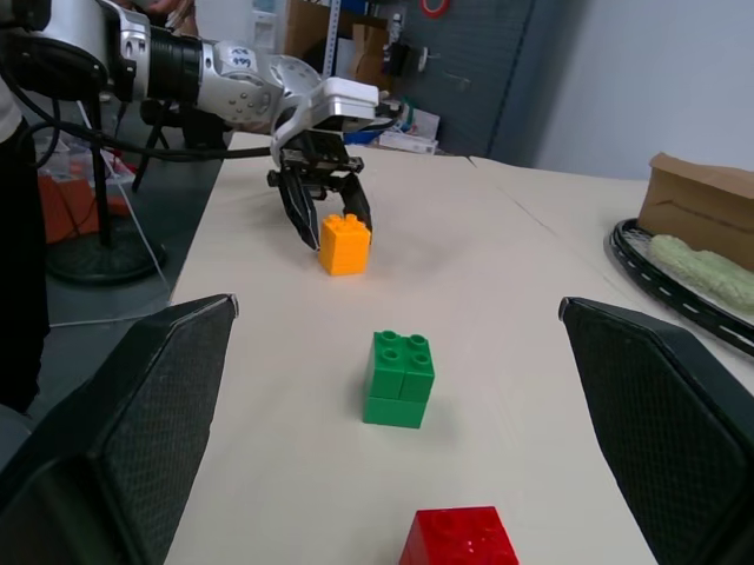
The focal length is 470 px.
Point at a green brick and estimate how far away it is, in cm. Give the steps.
Position in the image: (381, 411)
Edges: (364, 409), (421, 416)
Size in the image = √((421 - 364)² + (416 - 409)²) = 57 px
True size ≈ 2.9 cm
Depth = focal length × true size / size in the image = 470 × 2.9 / 57 = 23.9 cm
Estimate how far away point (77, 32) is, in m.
0.302
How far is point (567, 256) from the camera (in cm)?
47.7
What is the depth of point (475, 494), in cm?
20.6
